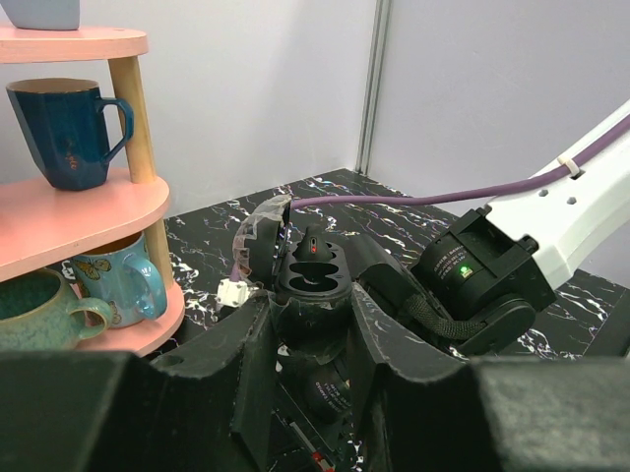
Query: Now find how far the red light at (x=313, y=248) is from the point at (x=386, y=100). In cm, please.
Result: roughly 96.4 cm
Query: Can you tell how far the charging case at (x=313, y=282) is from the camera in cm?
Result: roughly 12.5 cm
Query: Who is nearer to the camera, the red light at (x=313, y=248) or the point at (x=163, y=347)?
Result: the red light at (x=313, y=248)
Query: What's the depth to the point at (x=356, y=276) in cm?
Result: roughly 22.5 cm
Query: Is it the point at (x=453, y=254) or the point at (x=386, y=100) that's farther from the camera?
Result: the point at (x=386, y=100)
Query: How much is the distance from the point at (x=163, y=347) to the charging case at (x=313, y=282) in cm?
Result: roughly 43.9 cm
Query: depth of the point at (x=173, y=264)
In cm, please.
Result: roughly 65.5 cm
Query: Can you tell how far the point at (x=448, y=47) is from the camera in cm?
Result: roughly 84.4 cm
